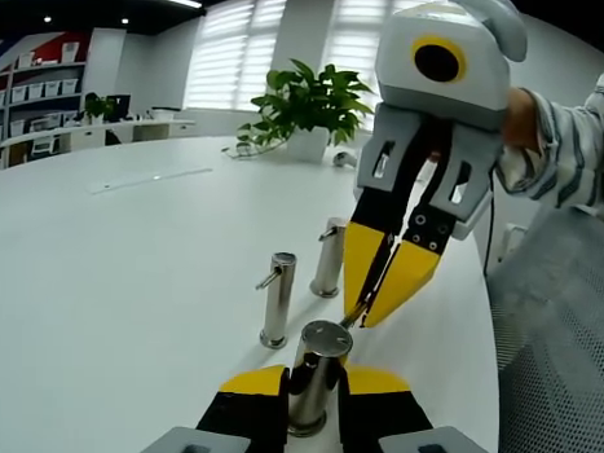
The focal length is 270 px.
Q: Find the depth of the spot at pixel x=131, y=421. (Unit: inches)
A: 3.5 in.
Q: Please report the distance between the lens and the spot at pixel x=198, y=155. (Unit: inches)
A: About 28.9 in from the camera.
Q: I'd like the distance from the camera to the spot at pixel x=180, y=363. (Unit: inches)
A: 5.3 in or so.
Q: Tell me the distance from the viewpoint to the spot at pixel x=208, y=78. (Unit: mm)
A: Roughly 3317 mm from the viewpoint.
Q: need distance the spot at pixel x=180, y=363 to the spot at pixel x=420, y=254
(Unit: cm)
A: Around 14.4 cm.
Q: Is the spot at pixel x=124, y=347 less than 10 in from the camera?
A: Yep
